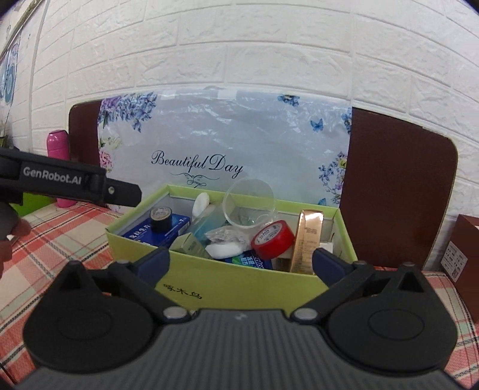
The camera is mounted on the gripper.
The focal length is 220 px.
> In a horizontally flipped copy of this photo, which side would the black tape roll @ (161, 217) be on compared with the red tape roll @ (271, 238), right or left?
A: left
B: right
B
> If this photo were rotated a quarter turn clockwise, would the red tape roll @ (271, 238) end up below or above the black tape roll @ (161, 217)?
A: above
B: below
B
